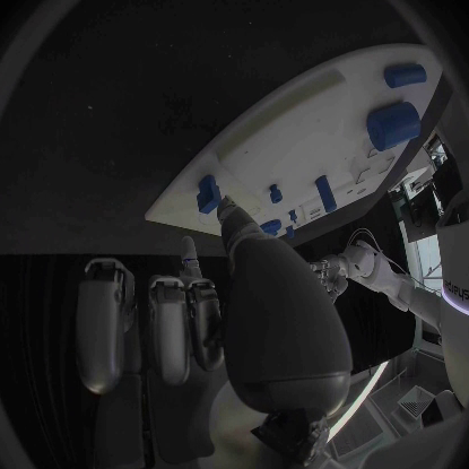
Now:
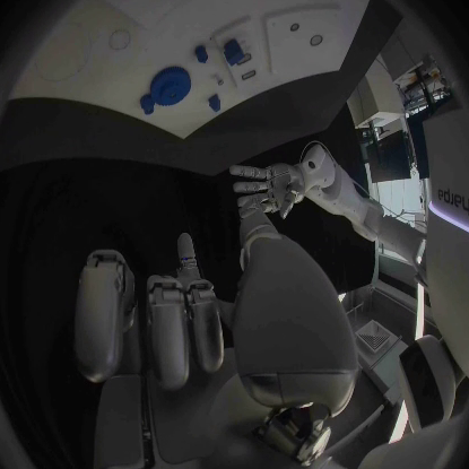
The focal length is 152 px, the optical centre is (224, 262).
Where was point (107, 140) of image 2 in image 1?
[213, 249]
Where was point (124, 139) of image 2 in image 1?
[223, 248]
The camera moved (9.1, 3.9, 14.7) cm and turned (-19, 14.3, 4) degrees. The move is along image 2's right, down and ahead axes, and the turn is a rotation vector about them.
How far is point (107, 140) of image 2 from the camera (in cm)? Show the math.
Match in image 1: (213, 249)
Lens distortion: too large to triangulate
Estimated depth ≈ 20.2 cm
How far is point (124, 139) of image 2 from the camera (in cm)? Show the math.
Match in image 1: (223, 248)
Lens distortion: too large to triangulate
Estimated depth ≈ 22.9 cm
